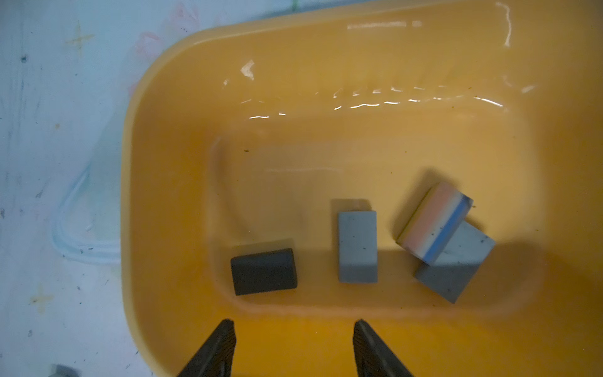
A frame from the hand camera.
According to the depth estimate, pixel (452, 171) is 14cm from the camera.
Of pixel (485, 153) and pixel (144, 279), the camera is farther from pixel (485, 153).
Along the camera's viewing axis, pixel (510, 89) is 12cm out.
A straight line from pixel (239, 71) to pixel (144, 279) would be 11cm long.
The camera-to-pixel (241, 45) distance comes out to 10cm.
